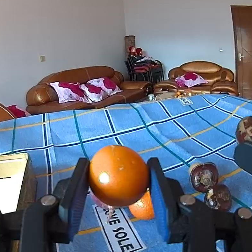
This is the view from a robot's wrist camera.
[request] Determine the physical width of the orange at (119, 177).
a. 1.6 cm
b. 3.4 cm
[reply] b.
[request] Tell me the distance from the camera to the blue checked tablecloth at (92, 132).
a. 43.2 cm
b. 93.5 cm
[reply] a.
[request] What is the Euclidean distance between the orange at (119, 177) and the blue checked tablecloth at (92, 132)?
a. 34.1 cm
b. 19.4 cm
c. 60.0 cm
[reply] a.
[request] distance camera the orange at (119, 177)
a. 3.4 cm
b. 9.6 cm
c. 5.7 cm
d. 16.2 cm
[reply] b.
